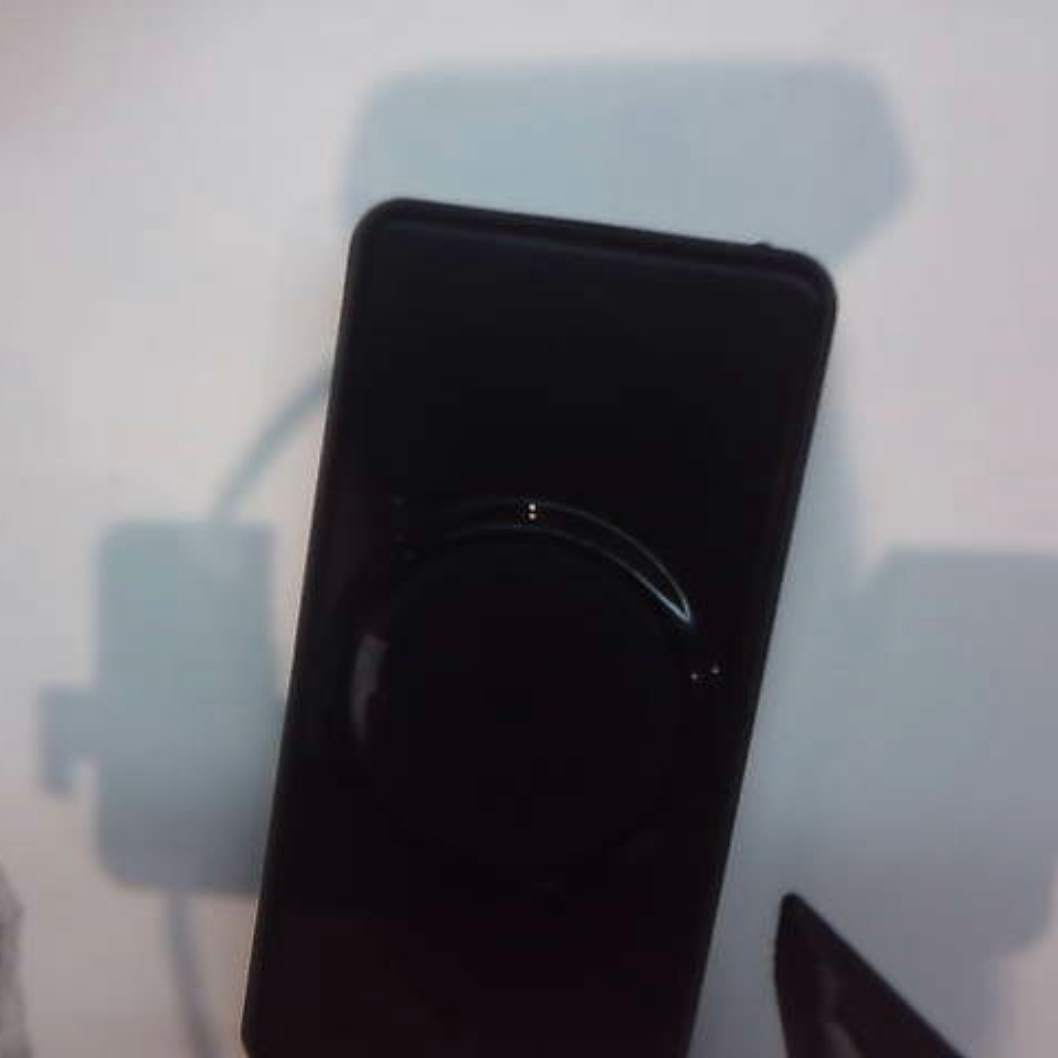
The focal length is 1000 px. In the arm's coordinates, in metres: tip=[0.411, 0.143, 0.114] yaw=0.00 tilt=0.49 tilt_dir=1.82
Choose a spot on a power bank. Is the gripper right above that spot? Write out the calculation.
Power bank: at (549, 618)
Going straight down, the gripper lands at: (467, 746)
Error right in the image ≈ 0.012 m
Error up in the image ≈ 0.020 m
Image right, in the arm's axes = (cos(yaw), sin(yaw)) = (cos(0.00), sin(0.00)) = (1.000, 0.000)
Image up, in the arm's axes = (-sin(yaw), cos(yaw)) = (0.000, 1.000)
Move = error right × image right + error up × image up = 0.012 × (1.000, 0.000) + 0.020 × (0.000, 1.000) = (0.012, 0.020) m
New position = tip + move = (0.411, 0.143) + (0.012, 0.020) = (0.423, 0.163) m
Length of the move = √(0.012² + 0.020²) = 0.023 m
Lined up (within 0.02 m)? 0.023 ≥ 0.02, so no
